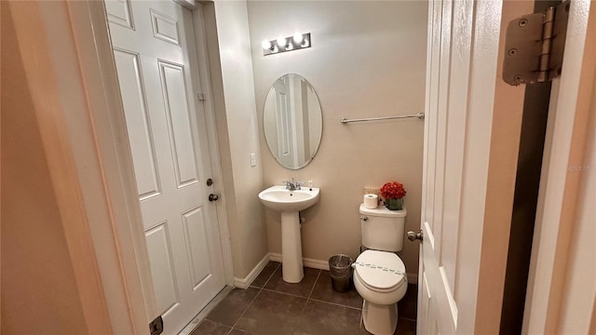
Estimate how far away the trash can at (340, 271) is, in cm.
194.9
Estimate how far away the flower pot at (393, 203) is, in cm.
182.1
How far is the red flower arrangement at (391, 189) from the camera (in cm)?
181.2
